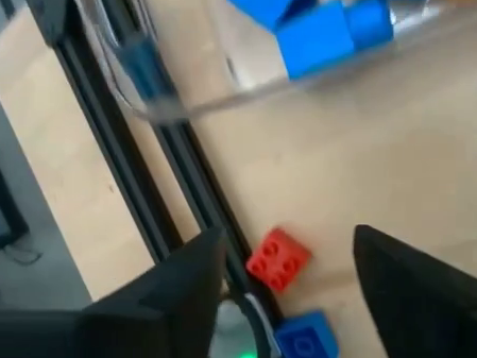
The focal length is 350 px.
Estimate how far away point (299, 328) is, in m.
0.238
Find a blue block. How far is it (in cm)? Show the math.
Position in the image: (307, 341)
Edge pixels: (280, 351), (334, 333)
Size in the image = sqrt((334 - 280)^2 + (351 - 333)^2) = 57 px
Real size ≈ 4.0 cm
Distance = focal length * real size / size in the image = 350 * 4.0 / 57 = 24.6 cm
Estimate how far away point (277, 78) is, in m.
0.228
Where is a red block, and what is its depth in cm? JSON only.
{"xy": [280, 257], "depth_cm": 23.3}
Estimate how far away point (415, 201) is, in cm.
20.9
